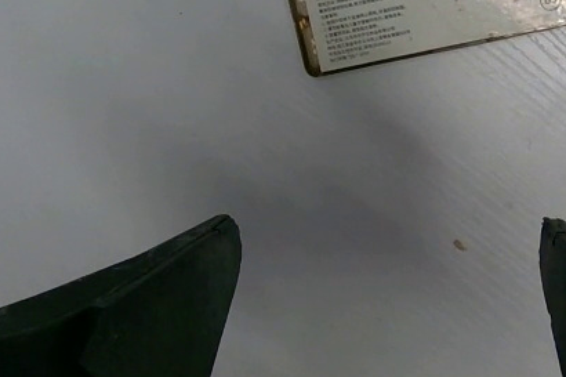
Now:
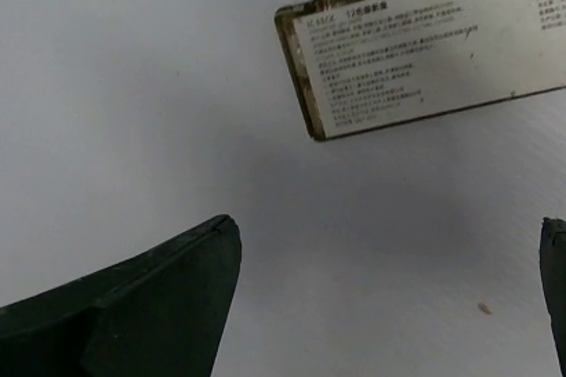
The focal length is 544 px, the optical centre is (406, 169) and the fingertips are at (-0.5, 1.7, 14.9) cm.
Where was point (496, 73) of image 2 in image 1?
[477, 16]
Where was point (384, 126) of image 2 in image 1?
[375, 62]
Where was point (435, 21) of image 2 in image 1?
out of view
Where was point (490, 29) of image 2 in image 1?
out of view
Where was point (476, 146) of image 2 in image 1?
[457, 86]
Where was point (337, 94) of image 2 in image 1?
[334, 31]
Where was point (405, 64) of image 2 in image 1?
[396, 5]
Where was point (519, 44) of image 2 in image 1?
out of view
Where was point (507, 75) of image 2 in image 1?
[486, 18]
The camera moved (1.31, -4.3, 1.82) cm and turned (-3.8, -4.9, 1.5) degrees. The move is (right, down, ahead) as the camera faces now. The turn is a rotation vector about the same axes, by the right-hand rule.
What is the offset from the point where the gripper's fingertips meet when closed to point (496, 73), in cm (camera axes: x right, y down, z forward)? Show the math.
Same point in image 1: (477, 16)
Lens distortion: small
Corrected for the turn = (477, 16) rotated by (3.8, 4.9, -1.5) degrees = (522, -29)
Shift in y = -29 - 73 = -102 px
Pixels from centre = -29 - 169 = -198 px
Depth = (focal length * move down - pixels from centre * move ahead) / shift = (544 * (-4.3) - (-198) * 1.82) / (-102) = (-2339.2 - (-360.36)) / (-102) = -1978.84 / (-102) = 19.4 cm
Right of the camera = (x - centre x) * depth / focal length = (496 - 406) * 19.4 / 544 = 3.2 cm
Down from the camera = (y - centre y) * depth / focal length = (73 - 169) * 19.4 / 544 = -3.4 cm
Offset = (right, down, depth) - fingertips = (3.2, -3.4, 19.4) - (-0.5, 1.7, 14.9) = (3.7, -5.1, 4.5) cm
Would the fingertips close on that exact spot? no
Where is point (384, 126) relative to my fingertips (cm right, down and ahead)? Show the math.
Same point in image 1: (375, 62)
Lens distortion: small
Corrected for the turn = (375, 62) rotated by (3.8, 4.9, -1.5) degrees = (418, 24)
Shift in y = 24 - 126 = -102 px
Pixels from centre = 24 - 169 = -145 px
Depth = (focal length * move down - pixels from centre * move ahead) / shift = (544 * (-4.3) - (-145) * 1.82) / (-102) = (-2339.2 - (-263.9)) / (-102) = -2075.3 / (-102) = 20.3 cm
Right of the camera = (x - centre x) * depth / focal length = (384 - 406) * 20.3 / 544 = -0.8 cm
Down from the camera = (y - centre y) * depth / focal length = (126 - 169) * 20.3 / 544 = -1.6 cm
Offset = (right, down, depth) - fingertips = (-0.8, -1.6, 20.3) - (-0.5, 1.7, 14.9) = (-0.3, -3.3, 5.4) cm
Would the fingertips close on that exact spot? no
